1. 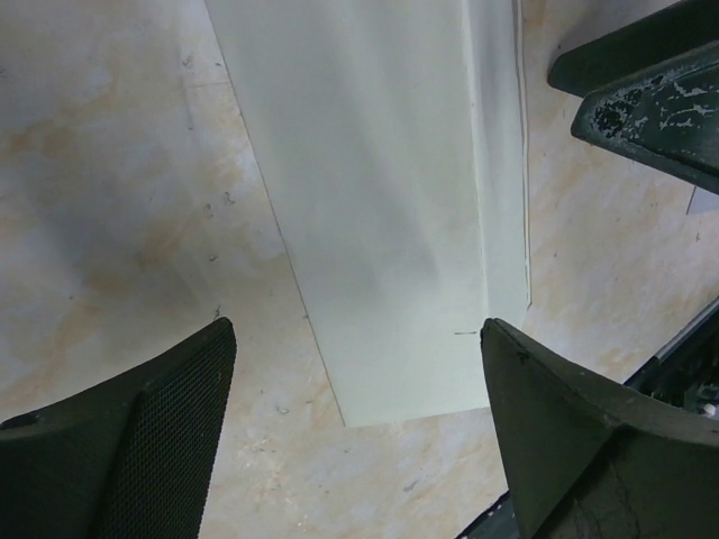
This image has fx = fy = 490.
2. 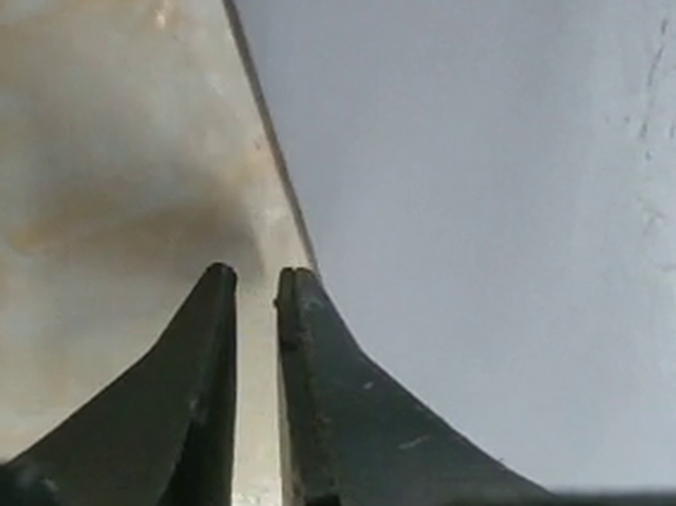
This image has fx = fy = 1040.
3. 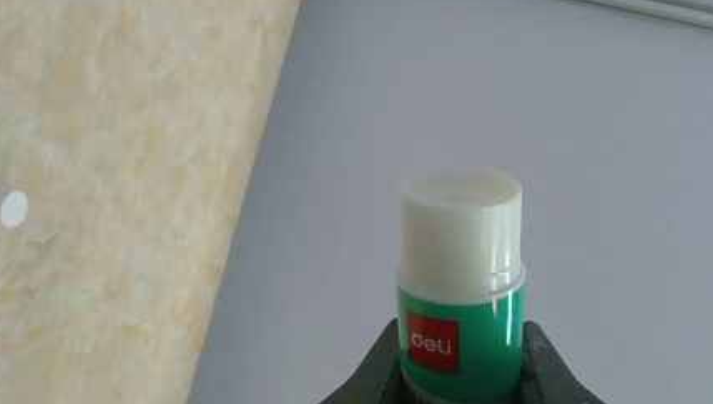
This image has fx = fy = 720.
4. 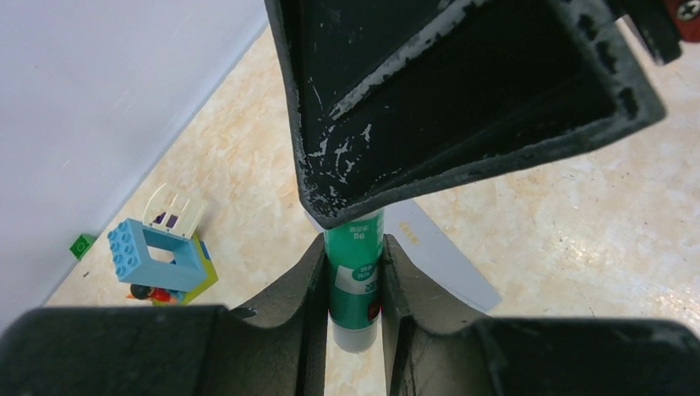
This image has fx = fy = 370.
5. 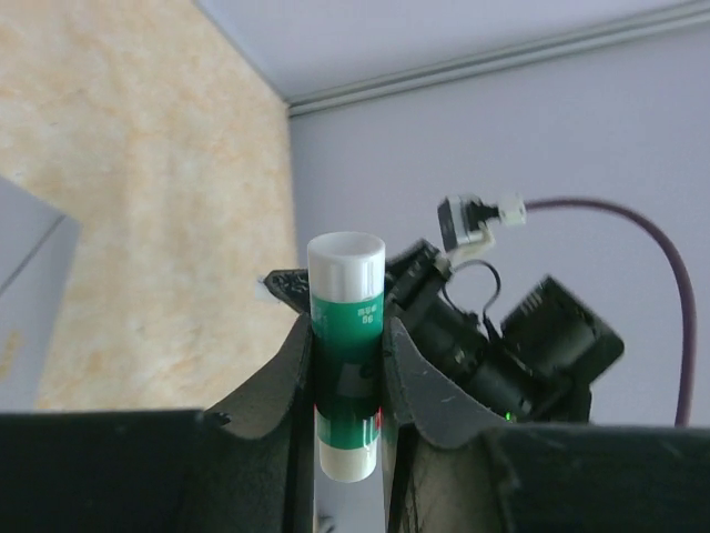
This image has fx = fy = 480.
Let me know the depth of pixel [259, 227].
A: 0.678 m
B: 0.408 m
A
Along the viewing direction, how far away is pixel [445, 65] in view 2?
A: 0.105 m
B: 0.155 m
B
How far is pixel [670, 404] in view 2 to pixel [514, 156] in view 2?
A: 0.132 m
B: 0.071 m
B
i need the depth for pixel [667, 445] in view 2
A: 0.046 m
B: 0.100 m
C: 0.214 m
C
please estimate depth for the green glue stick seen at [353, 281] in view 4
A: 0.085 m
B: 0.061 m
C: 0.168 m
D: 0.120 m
D
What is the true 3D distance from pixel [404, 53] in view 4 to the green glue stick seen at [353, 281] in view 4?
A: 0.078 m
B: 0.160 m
A
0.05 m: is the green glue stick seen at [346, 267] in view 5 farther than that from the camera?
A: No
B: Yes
B
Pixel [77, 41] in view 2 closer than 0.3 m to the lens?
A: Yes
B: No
A
